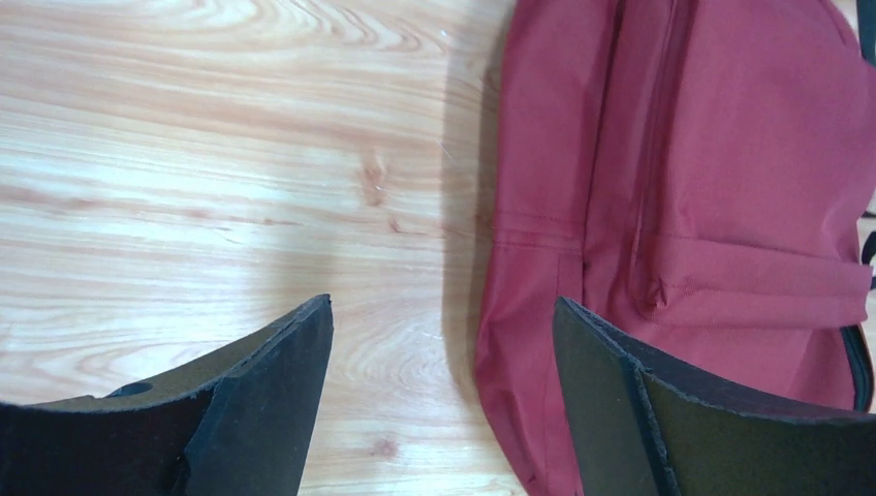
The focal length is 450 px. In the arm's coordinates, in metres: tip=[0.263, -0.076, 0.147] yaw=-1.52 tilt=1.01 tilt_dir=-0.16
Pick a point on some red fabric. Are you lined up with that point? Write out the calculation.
Red fabric: at (688, 123)
Spot straight below the gripper: (368, 297)
Offset right in the picture ≈ 0.142 m
Offset up in the picture ≈ 0.092 m
Picture right, in the arm's axes = (cos(yaw), sin(yaw)) = (cos(-1.52), sin(-1.52)) = (0.051, -0.999)
Picture up, in the arm's axes = (-sin(yaw), cos(yaw)) = (0.999, 0.051)
Move = offset right × picture right + offset up × picture up = 0.142 × (0.051, -0.999) + 0.092 × (0.999, 0.051) = (0.099, -0.137) m
Target = tip + move = (0.263, -0.076) + (0.099, -0.137) = (0.362, -0.213) m
Distance to move = √(0.099² + (-0.137)²) = 0.169 m
Lined up (within 0.02 m)? 0.169 ≥ 0.02, so no
